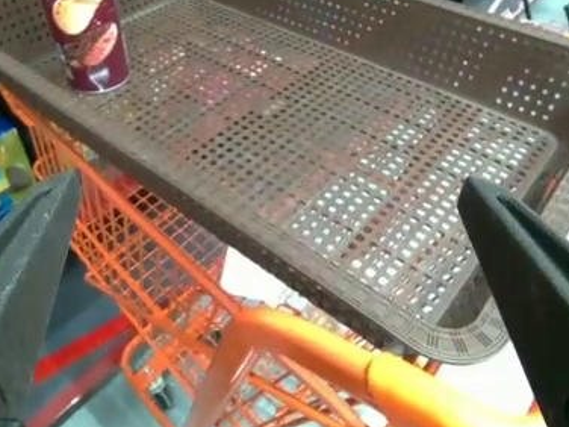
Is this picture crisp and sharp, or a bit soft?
It's a bit soft, with fine details looking slightly blurred.
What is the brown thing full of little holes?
It's a shallow perforated basket or tray, resting on top of a cart.
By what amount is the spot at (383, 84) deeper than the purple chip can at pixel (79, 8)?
About 10.3 centimetres
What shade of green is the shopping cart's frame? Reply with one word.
Orange
